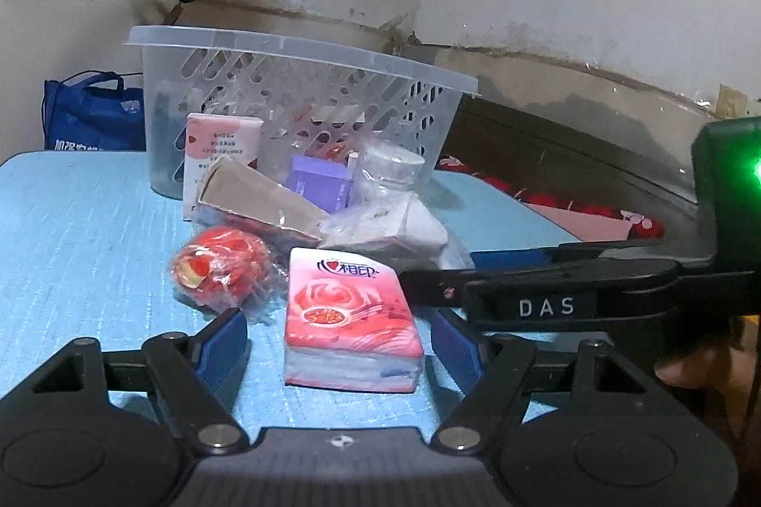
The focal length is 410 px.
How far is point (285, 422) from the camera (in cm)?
13.3
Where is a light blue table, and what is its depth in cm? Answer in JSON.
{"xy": [39, 250], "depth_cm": 19.8}
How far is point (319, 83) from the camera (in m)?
0.27
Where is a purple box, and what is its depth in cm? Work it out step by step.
Pixel: (318, 182)
Edge pixels: (287, 177), (349, 191)
Span in the image = √((349 - 287)² + (191 - 177)²) = 64 px
True span ≈ 4.0 cm
Depth = focal length × true span / span in the image = 410 × 4.0 / 64 = 25.6 cm
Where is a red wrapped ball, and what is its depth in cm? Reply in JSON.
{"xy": [222, 264], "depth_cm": 17.7}
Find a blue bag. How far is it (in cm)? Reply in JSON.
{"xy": [88, 117], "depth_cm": 70.2}
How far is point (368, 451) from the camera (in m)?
0.06
